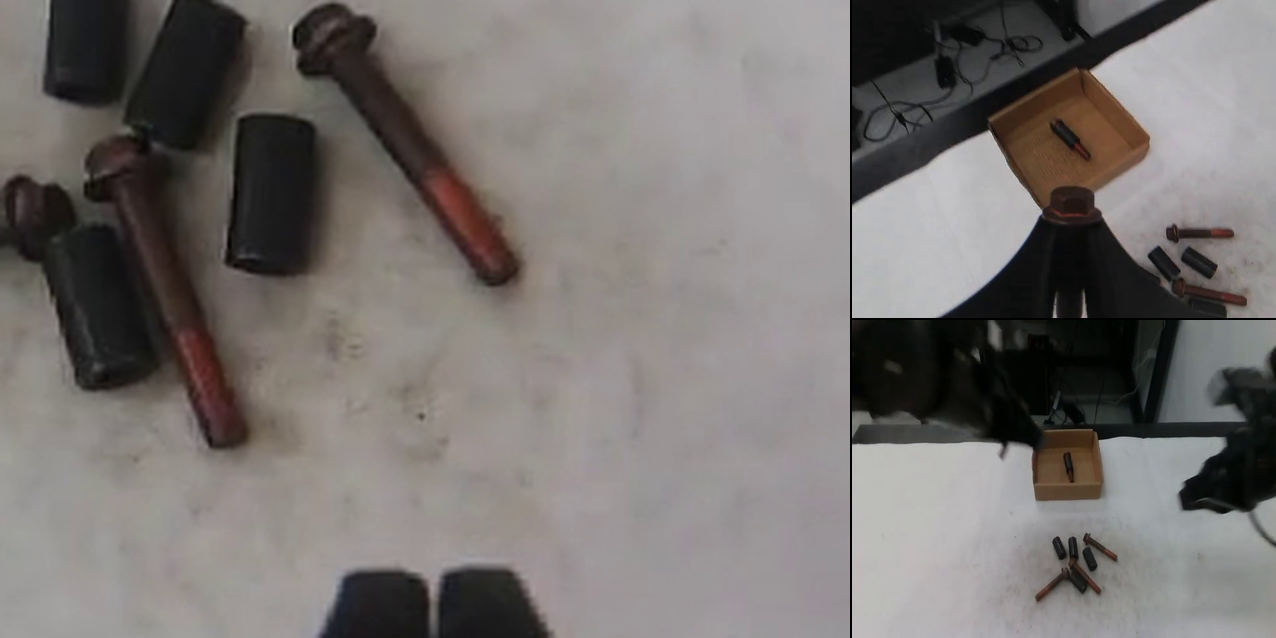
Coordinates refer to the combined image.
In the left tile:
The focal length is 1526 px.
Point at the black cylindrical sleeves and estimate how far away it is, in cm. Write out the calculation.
Location: (268, 187)
Edges: (268, 275), (284, 118)
Apparent span = sqrt((284 - 268)**2 + (275 - 118)**2) = 158 px
Real span ~ 3.5 cm
Distance from the camera = focal length * real span / apparent span = 1526 * 3.5 / 158 = 33.8 cm
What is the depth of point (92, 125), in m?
0.362
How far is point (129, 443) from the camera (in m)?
0.339
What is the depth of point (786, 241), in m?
0.316
